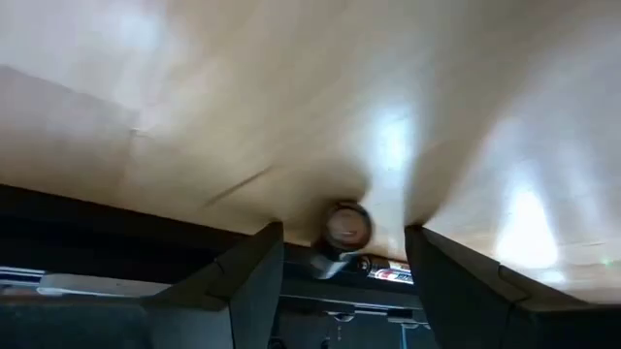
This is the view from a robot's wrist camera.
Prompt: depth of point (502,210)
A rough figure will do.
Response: 4 inches

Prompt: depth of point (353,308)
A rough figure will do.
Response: 5 inches

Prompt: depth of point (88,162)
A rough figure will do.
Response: 3 inches

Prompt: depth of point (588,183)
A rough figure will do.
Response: 3 inches

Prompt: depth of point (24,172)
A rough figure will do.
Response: 3 inches

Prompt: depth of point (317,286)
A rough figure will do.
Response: 5 inches

